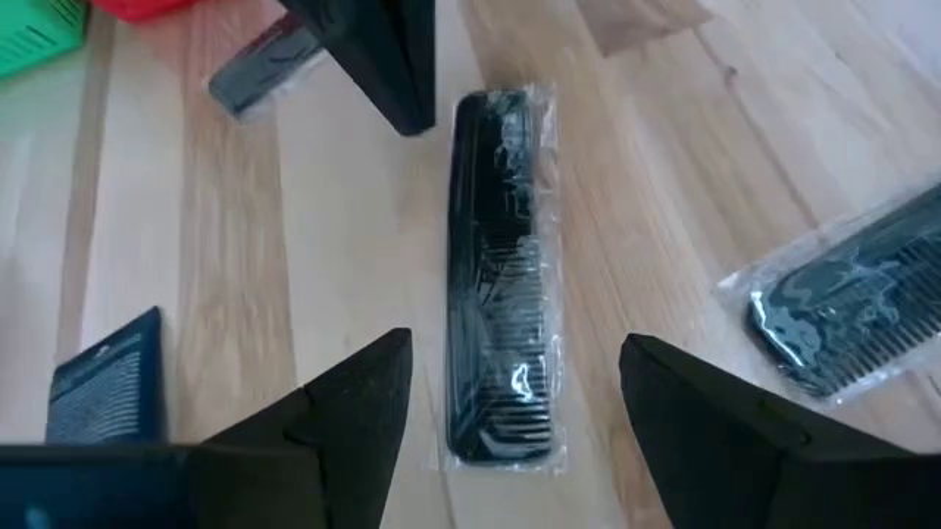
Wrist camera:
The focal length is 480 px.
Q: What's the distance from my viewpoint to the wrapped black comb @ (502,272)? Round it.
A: Approximately 15cm
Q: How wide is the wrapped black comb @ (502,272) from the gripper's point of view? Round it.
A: Approximately 4cm
